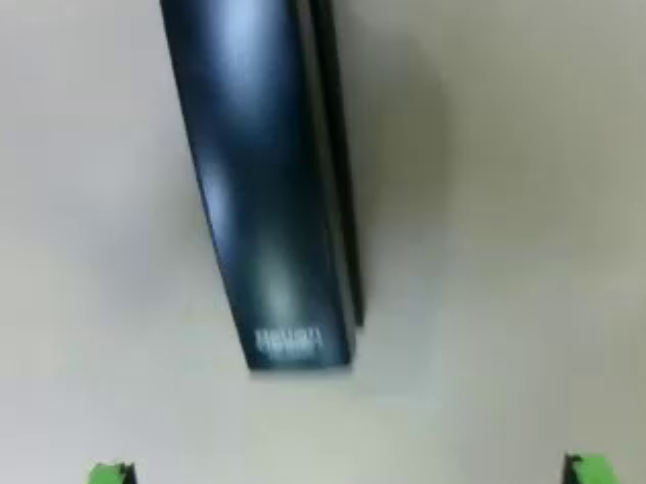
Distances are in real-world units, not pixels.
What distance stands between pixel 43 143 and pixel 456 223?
122 mm

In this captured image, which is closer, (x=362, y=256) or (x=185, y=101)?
(x=185, y=101)

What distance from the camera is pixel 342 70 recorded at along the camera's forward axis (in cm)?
19.3

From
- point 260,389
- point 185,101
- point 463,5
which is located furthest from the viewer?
point 260,389

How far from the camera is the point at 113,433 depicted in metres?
0.243

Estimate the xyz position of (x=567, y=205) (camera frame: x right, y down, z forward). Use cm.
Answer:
(6.8, -1.1, 19.9)

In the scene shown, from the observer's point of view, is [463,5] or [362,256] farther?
[362,256]

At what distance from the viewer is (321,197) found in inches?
6.24

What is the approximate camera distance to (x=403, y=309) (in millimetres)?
216

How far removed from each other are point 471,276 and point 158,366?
0.334ft

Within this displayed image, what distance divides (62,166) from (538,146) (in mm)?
136

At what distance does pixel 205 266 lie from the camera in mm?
217

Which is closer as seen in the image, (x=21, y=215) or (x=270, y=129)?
(x=270, y=129)

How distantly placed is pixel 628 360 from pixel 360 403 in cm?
8.5

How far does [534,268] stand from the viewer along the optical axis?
8.16 inches

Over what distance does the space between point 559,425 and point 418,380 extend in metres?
0.049

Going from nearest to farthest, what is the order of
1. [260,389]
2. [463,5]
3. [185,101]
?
1. [185,101]
2. [463,5]
3. [260,389]

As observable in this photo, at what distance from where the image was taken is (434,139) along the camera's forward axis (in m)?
0.197

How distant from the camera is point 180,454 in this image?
0.799 ft

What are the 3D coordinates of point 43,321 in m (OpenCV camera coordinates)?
(-0.091, 0.025, 0.230)

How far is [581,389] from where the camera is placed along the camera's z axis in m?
0.220

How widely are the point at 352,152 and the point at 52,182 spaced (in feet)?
0.294

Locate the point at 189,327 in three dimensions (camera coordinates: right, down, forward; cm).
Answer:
(-4.1, 2.6, 22.5)
